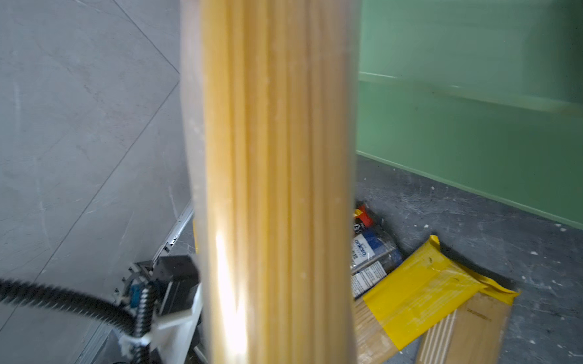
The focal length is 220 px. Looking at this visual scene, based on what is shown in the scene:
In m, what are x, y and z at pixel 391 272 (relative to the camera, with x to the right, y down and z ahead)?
(0.163, 0.141, 0.370)

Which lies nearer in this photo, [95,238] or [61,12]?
[61,12]

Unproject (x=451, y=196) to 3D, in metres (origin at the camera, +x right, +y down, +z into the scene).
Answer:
(0.282, 0.025, 0.404)

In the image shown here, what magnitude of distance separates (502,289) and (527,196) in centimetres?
13.8

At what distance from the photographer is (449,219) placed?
1.287 feet

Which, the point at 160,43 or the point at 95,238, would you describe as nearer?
the point at 160,43

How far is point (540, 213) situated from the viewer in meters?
0.260

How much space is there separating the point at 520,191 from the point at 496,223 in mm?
128

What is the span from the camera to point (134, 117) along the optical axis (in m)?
0.466

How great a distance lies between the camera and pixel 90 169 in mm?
435

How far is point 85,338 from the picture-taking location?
545 mm

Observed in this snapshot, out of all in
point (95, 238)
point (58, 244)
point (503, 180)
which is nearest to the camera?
point (503, 180)

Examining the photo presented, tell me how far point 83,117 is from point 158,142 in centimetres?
14.4

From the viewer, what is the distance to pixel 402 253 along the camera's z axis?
394 millimetres

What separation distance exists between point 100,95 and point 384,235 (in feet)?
1.867

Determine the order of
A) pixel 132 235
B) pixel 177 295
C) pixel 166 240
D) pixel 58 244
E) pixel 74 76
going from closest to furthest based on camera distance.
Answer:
pixel 177 295
pixel 74 76
pixel 58 244
pixel 132 235
pixel 166 240

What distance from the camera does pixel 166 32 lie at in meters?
0.459

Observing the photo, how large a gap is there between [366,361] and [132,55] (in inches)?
25.56

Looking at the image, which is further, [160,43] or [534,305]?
[160,43]

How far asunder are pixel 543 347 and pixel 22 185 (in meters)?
0.827

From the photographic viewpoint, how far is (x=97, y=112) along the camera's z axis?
1.354 ft

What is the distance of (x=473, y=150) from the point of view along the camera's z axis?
302mm

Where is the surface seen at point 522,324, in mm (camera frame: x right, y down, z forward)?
(320, 186, 319)
